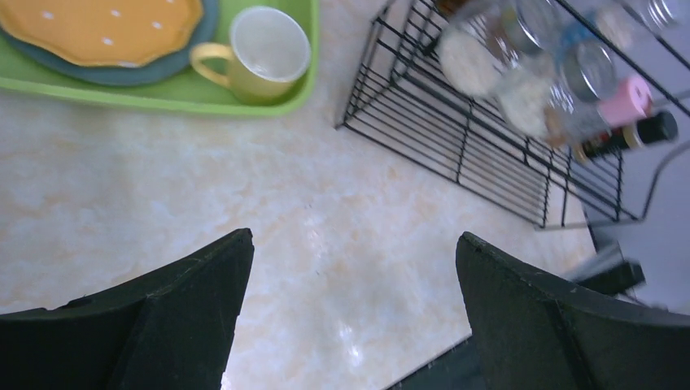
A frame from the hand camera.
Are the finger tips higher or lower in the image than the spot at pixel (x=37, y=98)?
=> lower
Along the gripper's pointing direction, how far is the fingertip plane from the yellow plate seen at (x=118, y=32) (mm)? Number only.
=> 287
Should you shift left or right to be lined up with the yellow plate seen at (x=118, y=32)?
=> left
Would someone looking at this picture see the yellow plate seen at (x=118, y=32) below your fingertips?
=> no
